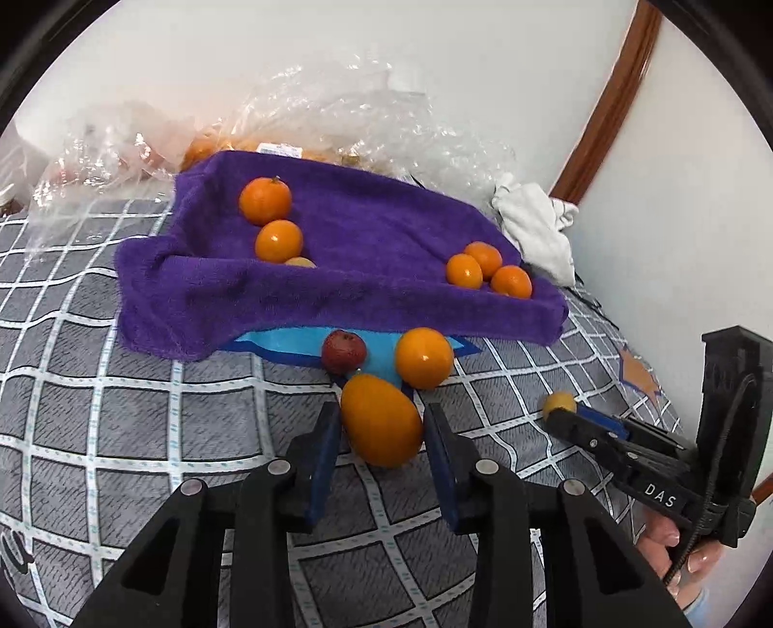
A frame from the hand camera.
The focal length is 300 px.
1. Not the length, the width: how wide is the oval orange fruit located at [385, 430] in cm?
approx. 4.1 cm
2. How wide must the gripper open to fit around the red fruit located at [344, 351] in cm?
approx. 2.3 cm
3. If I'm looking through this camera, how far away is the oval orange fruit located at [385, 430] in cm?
approx. 10.9 cm
